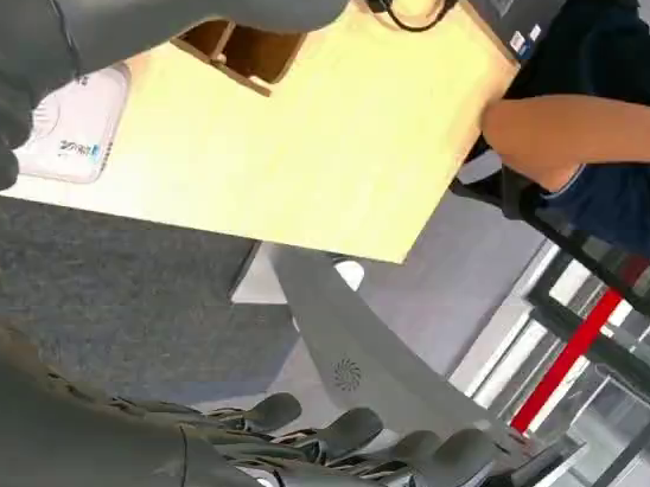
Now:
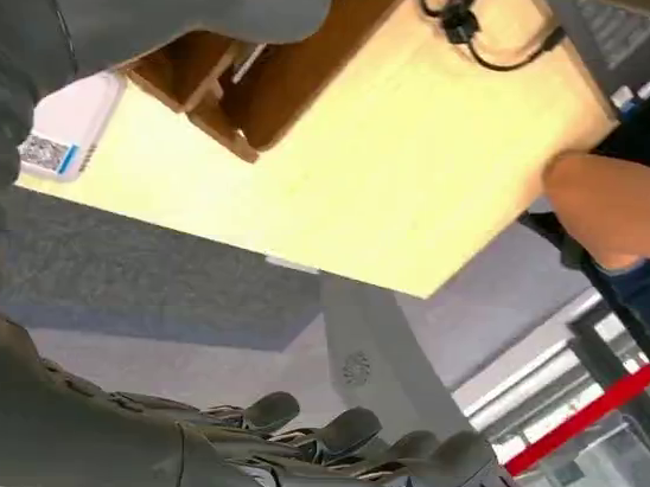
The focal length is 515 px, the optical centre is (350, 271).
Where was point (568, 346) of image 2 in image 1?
[531, 317]
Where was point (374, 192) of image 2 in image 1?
[338, 161]
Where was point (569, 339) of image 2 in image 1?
[531, 310]
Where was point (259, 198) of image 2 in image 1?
[244, 181]
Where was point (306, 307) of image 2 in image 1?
[281, 341]
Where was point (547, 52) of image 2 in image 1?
[450, 10]
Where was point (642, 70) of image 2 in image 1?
[527, 13]
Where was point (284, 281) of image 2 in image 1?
[253, 319]
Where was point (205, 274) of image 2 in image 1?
[176, 329]
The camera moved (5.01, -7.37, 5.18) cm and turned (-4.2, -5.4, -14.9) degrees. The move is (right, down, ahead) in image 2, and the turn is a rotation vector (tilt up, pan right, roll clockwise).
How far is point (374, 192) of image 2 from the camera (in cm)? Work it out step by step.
In image 1: (338, 161)
Lens distortion: small
With the camera's turn undone = (338, 161) rotated by (4.2, 5.4, 14.9) degrees = (421, 128)
Parallax in y = 128 - 192 = -64 px
Pixels from centre = 128 - 271 = -143 px
Depth = (focal length × move down - pixels from centre × move ahead) / parallax = (515 × (-7.37) - (-143) × 5.18) / (-64) = (-3795.55 - (-740.74)) / (-64) = -3054.81 / (-64) = 47.7 cm
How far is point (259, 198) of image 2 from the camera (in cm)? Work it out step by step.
In image 1: (244, 181)
Lens distortion: small
With the camera's turn undone = (244, 181) rotated by (4.2, 5.4, 14.9) degrees = (323, 125)
Parallax in y = 125 - 198 = -73 px
Pixels from centre = 125 - 271 = -146 px
Depth = (focal length × move down - pixels from centre × move ahead) / parallax = (515 × (-7.37) - (-146) × 5.18) / (-73) = (-3795.55 - (-756.28)) / (-73) = -3039.27 / (-73) = 41.6 cm
